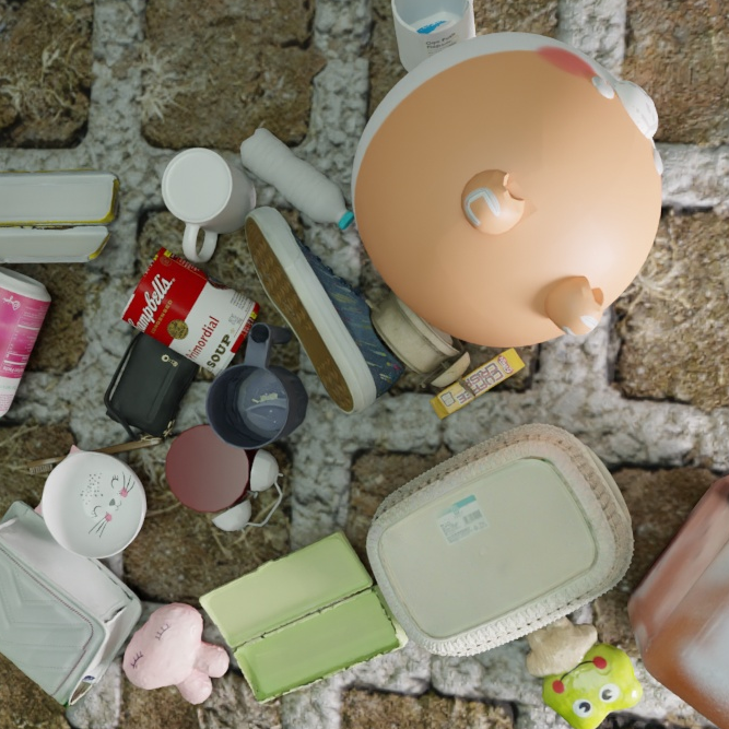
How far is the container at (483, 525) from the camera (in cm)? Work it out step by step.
Opposite edges: (384, 600), (616, 483)
True span across the view ~ 24.4 cm
Apparent span = sqrt((616 - 384)**2 + (600 - 483)**2) = 260 px
Focal length ~ 1000 px
Depth = focal length * true span / apparent span = 1000 * 24.4 / 260 = 93.8 cm
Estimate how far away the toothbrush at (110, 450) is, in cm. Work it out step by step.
Opposite edges: (24, 470), (163, 437)
True span across the view ~ 15.9 cm
Apparent span = sqrt((163 - 24)**2 + (470 - 437)**2) = 143 px
Depth = focal length * true span / apparent span = 1000 * 15.9 / 143 = 111.2 cm
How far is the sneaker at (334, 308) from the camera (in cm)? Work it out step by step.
Opposite edges: (256, 207), (376, 399)
True span across the view ~ 22.8 cm
Apparent span = sqrt((376 - 256)**2 + (399 - 207)**2) = 226 px
Depth = focal length * true span / apparent span = 1000 * 22.8 / 226 = 100.9 cm
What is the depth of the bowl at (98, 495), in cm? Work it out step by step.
Opposite edges: (44, 485), (143, 523)
True span across the view ~ 11.5 cm
Apparent span = sqrt((143 - 44)**2 + (523 - 485)**2) = 106 px
Depth = focal length * true span / apparent span = 1000 * 11.5 / 106 = 108.5 cm
